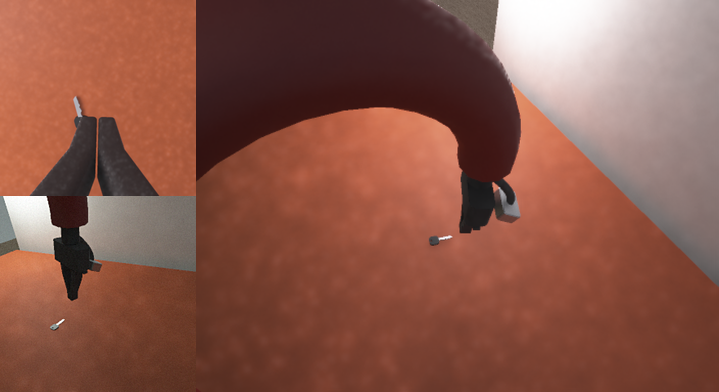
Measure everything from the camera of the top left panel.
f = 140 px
Looking at the image, is the key situated on the gripper's left or right?
Answer: left
how much further does the gripper need to advance to be level with the key
[centimetres] Leave out the unit.
Answer: 8.5
